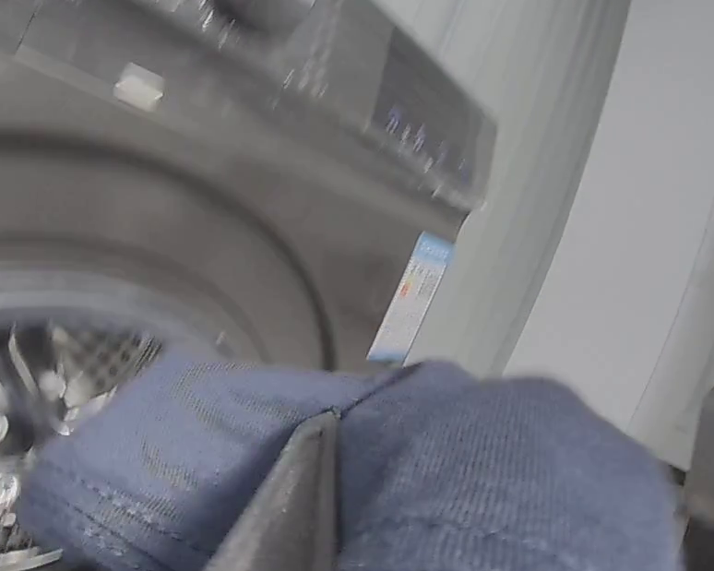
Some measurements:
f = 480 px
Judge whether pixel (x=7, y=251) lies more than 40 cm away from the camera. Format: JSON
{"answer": false}
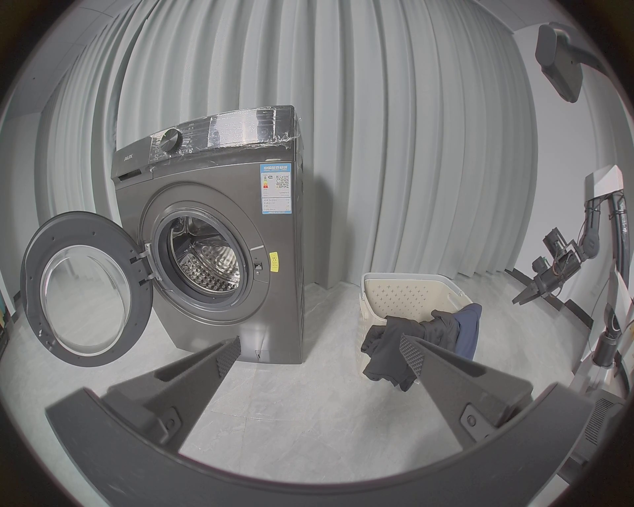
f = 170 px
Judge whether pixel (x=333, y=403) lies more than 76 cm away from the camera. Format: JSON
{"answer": false}
